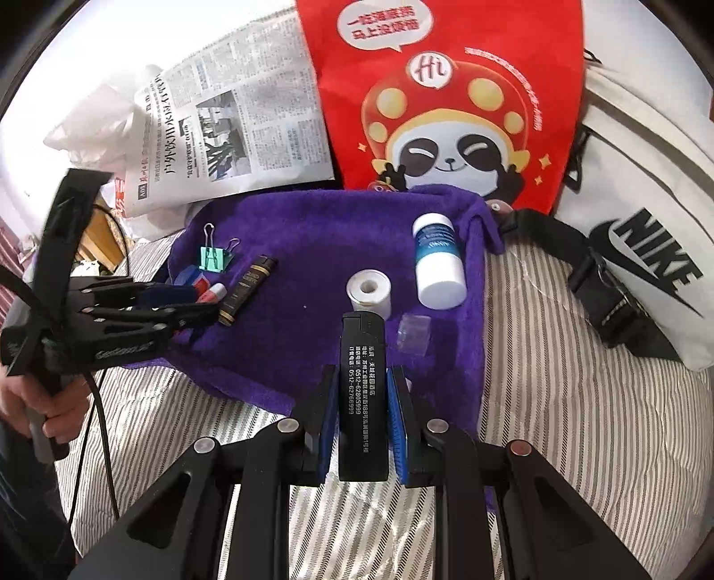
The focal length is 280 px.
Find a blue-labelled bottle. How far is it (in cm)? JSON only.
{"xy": [438, 268], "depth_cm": 18.4}
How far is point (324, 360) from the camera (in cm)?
19.8
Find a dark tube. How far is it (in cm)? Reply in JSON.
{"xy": [246, 290], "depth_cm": 23.7}
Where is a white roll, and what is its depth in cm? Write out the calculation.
Pixel: (369, 291)
Edges: (347, 295), (390, 295)
Size in pixels = 390 − 347 = 43 px
Physical size ≈ 2.9 cm
Depth = focal length × physical size / size in pixels = 280 × 2.9 / 43 = 18.9 cm
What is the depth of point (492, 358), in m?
0.181
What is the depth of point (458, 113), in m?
0.176
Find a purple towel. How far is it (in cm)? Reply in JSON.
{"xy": [313, 241], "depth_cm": 27.2}
